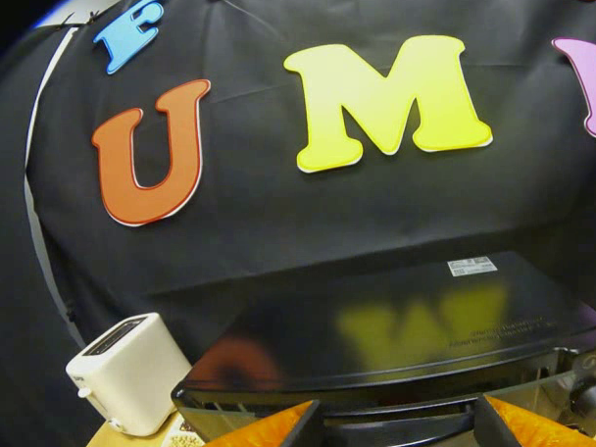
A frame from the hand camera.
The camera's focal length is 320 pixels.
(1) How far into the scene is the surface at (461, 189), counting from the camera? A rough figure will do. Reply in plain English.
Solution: From the viewpoint of this photo, the surface at (461, 189) is 0.44 metres away.
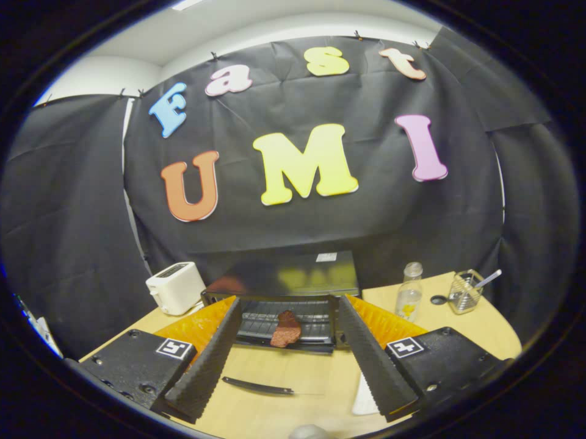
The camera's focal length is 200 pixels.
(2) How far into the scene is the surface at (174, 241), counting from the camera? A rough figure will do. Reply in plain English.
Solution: From the viewpoint of this photo, the surface at (174, 241) is 0.82 metres away.
